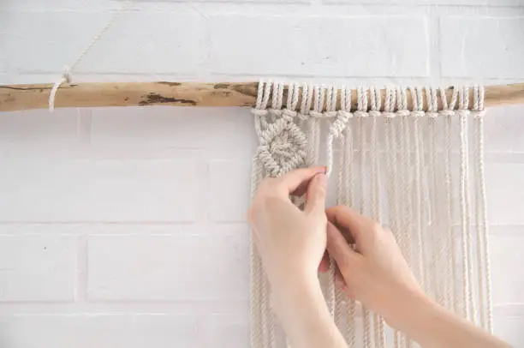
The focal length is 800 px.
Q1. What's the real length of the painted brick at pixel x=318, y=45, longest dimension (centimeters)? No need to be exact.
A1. 23 centimetres or so.

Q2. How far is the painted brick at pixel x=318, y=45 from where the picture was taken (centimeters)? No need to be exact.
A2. I'd estimate 85 centimetres.

